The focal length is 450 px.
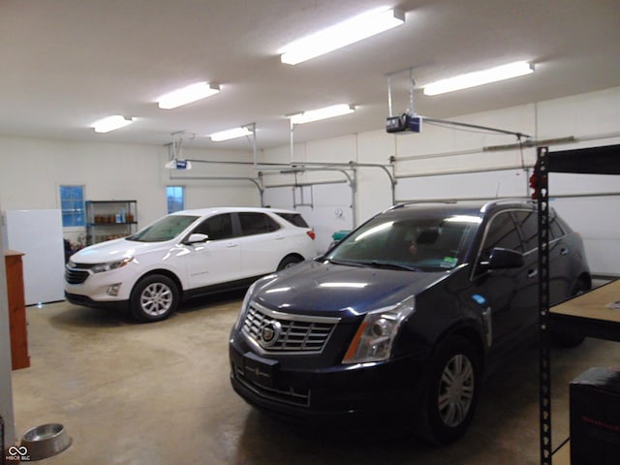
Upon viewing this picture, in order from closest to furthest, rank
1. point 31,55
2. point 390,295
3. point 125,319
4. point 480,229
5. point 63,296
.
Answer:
1. point 390,295
2. point 480,229
3. point 31,55
4. point 125,319
5. point 63,296

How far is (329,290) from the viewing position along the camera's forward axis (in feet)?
9.35

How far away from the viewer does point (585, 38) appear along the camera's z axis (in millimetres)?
4176

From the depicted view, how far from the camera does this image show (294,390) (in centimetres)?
250

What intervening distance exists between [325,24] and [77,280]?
4.56 m

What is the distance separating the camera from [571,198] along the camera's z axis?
6.64 meters

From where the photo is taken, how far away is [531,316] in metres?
3.60

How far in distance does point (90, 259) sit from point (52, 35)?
3004mm

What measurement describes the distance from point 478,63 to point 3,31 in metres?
4.48

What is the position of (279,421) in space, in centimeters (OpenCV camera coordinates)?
(-17, 108, 257)

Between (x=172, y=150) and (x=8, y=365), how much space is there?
8275mm

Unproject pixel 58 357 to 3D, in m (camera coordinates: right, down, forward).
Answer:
(-2.62, 1.31, 4.70)

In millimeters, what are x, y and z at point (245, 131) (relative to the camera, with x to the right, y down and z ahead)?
(-1257, -1975, 8773)

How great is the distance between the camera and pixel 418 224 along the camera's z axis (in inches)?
142

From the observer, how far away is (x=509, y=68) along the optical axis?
5055mm

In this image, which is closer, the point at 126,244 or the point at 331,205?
the point at 126,244

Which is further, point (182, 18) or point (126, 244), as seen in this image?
point (126, 244)

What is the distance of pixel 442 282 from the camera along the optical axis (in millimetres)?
2803

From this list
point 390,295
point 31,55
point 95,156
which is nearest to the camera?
point 390,295

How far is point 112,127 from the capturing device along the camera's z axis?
7.85 metres

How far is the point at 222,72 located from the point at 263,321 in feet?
10.6

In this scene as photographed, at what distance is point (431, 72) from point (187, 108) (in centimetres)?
359

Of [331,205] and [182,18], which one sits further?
[331,205]
